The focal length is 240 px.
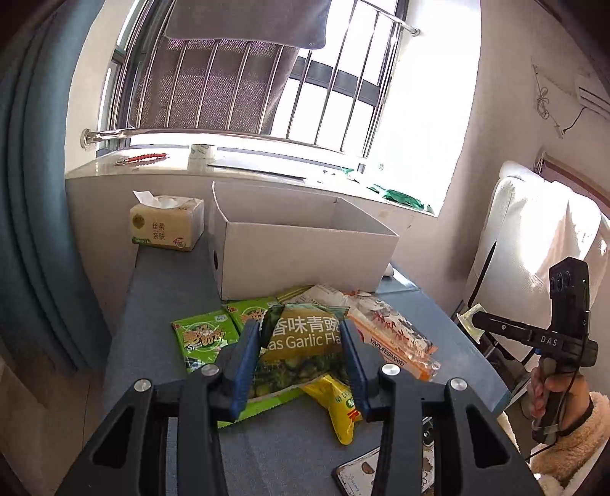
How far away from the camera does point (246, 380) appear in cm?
7.6

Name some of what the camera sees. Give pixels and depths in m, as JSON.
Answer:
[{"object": "yellow packet", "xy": [338, 412], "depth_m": 0.188}, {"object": "green garlic pea bag", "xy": [301, 343], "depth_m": 0.103}, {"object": "open white cardboard box", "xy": [301, 245], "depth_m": 0.312}, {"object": "tissue pack", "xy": [167, 224], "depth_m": 0.366}]

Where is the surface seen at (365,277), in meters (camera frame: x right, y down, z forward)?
(0.112, 0.023, 0.396)

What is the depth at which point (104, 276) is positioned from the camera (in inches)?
19.03

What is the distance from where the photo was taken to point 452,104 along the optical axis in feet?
1.969

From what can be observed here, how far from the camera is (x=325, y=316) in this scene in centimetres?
11.6

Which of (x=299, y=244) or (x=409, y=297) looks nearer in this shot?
(x=299, y=244)

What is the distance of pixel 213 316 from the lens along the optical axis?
270 mm

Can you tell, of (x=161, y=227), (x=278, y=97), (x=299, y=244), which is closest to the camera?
(x=299, y=244)

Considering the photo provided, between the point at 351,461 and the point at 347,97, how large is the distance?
1.167m

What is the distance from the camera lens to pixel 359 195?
2.064ft

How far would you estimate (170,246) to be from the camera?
1.271 feet

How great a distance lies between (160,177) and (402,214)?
2.275ft

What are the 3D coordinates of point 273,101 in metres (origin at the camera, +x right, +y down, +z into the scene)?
(-0.107, -0.658, 0.777)

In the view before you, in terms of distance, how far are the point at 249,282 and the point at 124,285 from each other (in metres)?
0.465

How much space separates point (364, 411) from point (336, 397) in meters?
0.153

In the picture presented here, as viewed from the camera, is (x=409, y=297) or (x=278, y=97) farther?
(x=278, y=97)

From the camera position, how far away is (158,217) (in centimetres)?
35.5
